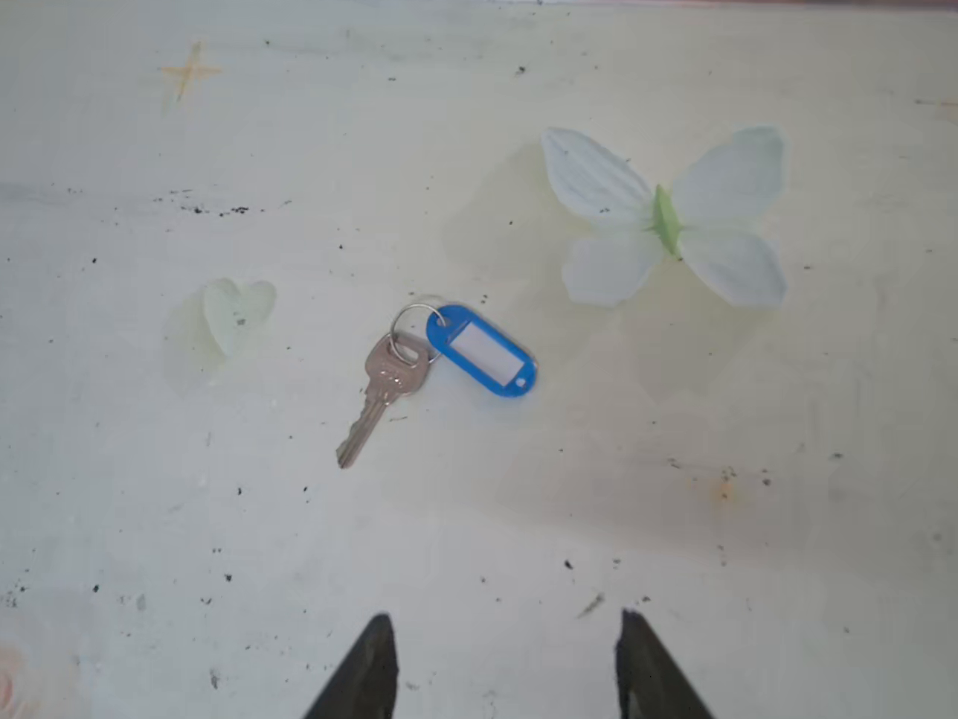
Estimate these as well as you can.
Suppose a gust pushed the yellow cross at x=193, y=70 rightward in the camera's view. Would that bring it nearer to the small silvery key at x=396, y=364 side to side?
yes
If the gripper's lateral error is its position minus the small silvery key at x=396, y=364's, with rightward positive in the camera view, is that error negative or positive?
positive
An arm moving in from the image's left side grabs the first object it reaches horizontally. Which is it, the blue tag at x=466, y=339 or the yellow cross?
the yellow cross
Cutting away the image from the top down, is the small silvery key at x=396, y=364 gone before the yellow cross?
no
